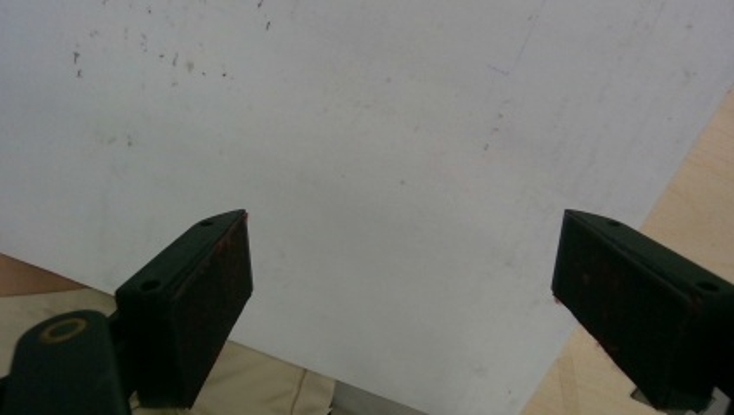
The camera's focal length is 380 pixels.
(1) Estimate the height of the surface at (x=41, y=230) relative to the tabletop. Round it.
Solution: 0 cm
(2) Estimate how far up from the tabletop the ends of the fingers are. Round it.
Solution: 13 cm
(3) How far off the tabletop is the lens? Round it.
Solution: 24 cm
